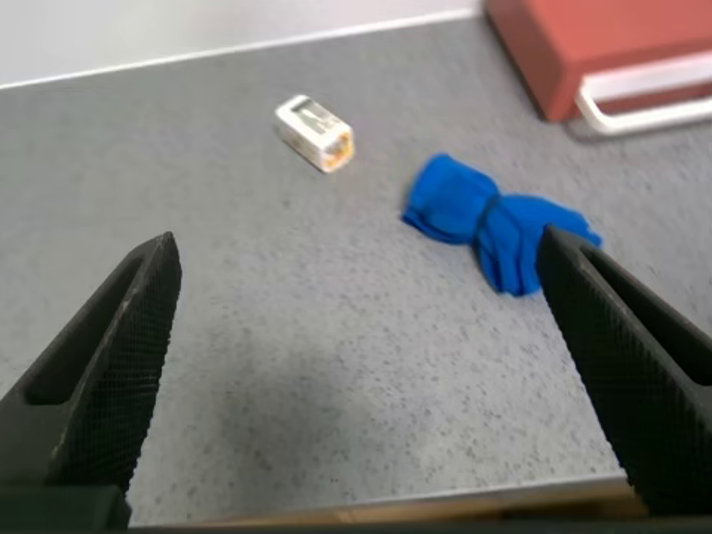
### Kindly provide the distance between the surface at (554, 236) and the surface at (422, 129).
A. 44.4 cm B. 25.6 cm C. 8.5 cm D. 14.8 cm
A

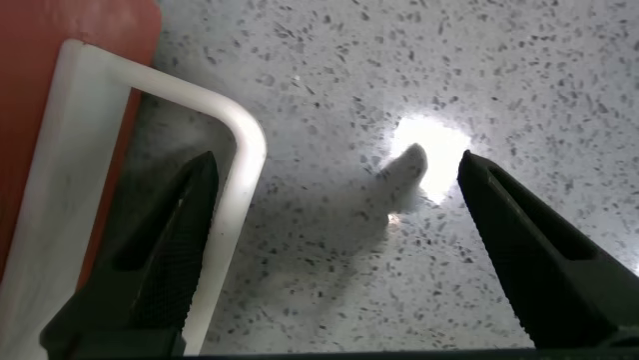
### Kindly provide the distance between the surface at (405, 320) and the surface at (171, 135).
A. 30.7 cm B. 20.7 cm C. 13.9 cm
C

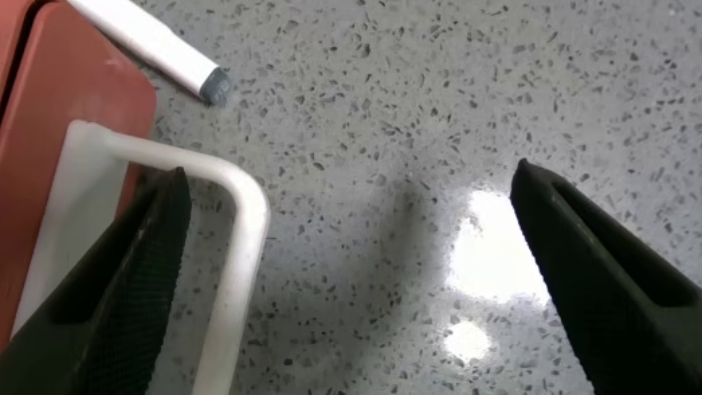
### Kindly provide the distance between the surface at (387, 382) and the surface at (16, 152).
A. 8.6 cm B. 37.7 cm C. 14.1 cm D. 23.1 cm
C

